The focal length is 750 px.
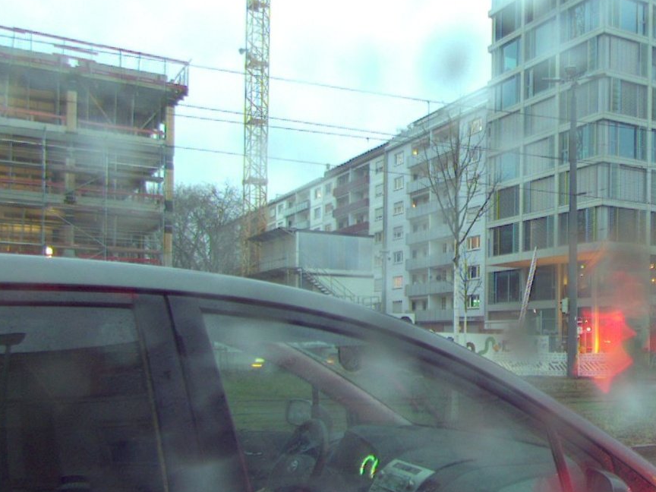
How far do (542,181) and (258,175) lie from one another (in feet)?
80.7

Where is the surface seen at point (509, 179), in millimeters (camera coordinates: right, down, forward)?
(15647, -5467, 63874)

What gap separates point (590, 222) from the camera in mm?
54507

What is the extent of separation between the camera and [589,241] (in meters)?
54.3

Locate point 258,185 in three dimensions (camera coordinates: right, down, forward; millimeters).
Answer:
(-5959, -4979, 67818)

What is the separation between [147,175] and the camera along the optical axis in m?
44.4

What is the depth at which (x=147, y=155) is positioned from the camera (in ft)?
157

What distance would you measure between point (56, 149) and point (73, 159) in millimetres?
2150

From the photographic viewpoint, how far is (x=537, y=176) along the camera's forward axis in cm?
6120

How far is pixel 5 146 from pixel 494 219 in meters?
38.5

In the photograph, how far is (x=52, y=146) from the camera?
42.8 metres

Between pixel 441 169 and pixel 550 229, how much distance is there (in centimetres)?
4916

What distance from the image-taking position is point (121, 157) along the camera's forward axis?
1924 inches

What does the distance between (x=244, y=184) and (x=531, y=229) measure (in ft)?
83.5

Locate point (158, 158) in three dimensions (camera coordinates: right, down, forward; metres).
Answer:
(-9.68, -4.74, 45.24)

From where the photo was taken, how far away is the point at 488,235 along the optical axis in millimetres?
66372

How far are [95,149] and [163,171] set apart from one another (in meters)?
4.21

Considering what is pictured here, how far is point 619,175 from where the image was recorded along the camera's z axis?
55.6 m
